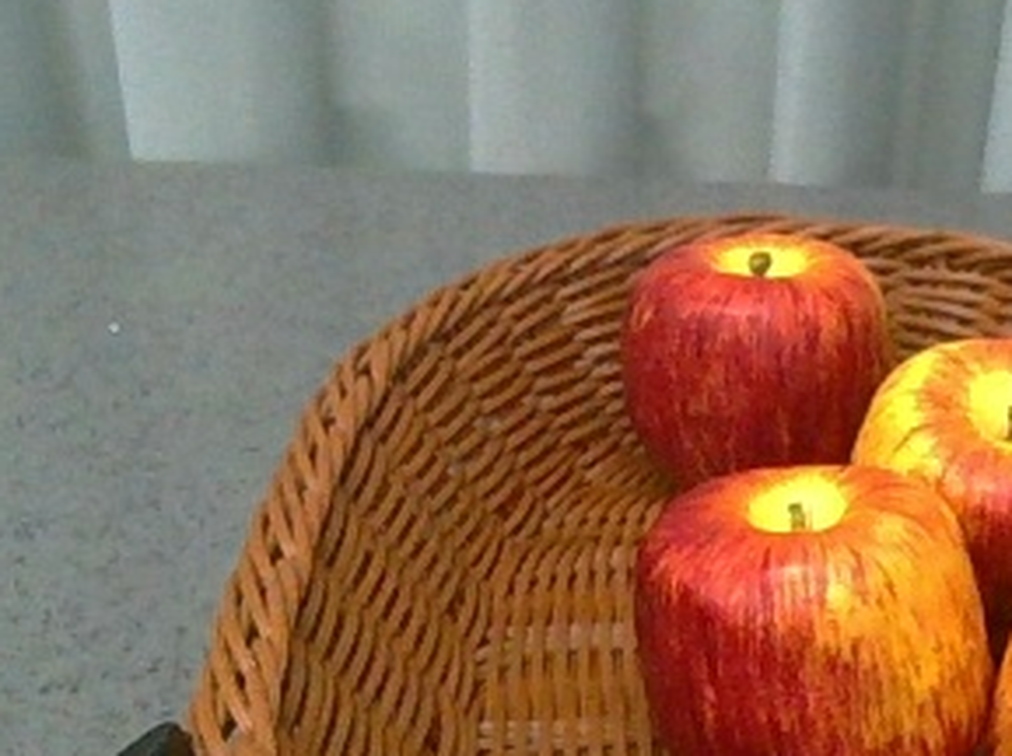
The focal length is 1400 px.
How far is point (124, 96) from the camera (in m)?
0.650
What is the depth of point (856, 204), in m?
0.643
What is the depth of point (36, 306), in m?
0.522
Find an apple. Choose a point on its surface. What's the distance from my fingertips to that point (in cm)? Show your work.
Where the fingertips would meet: pixel (759, 741), depth ≈ 10.2 cm
Apple: pixel (814, 635), depth ≈ 24.8 cm
Ahead = object depth − fingertip depth = 24.8 − 10.2 = 14.6 cm
Right of the fingertips ≈ 2.2 cm
Down from the fingertips ≈ 1.2 cm
Distance = √(ahead² + right² + down²) = √(14.6² + 2.2² + 1.2²) = 14.8 cm
